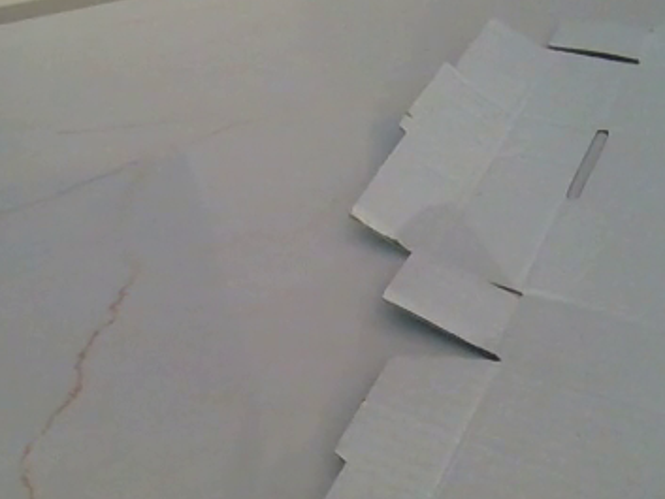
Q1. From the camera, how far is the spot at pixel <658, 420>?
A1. Depth: 182 mm.

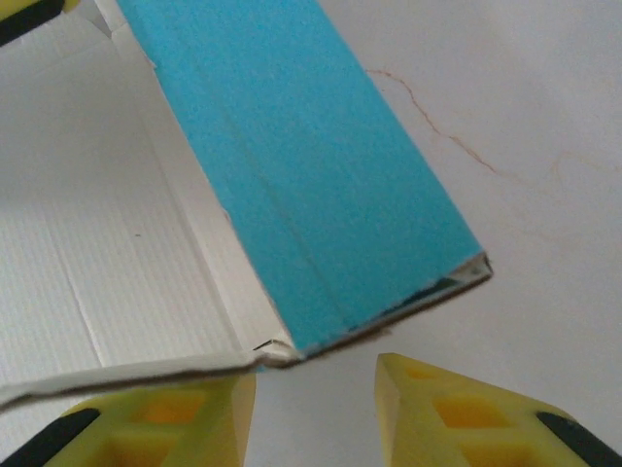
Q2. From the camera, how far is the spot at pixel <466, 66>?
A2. Depth: 178 mm.

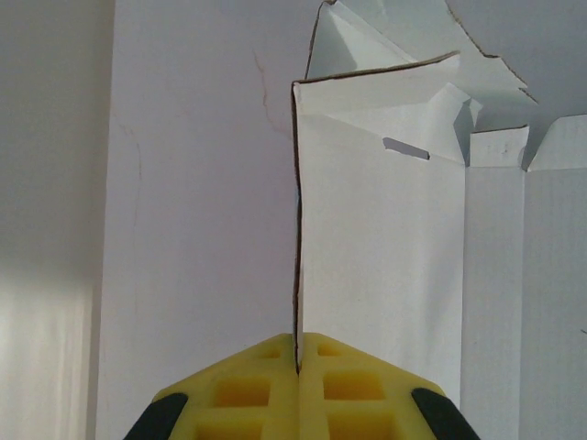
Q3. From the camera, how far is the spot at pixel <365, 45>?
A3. Depth: 109 mm.

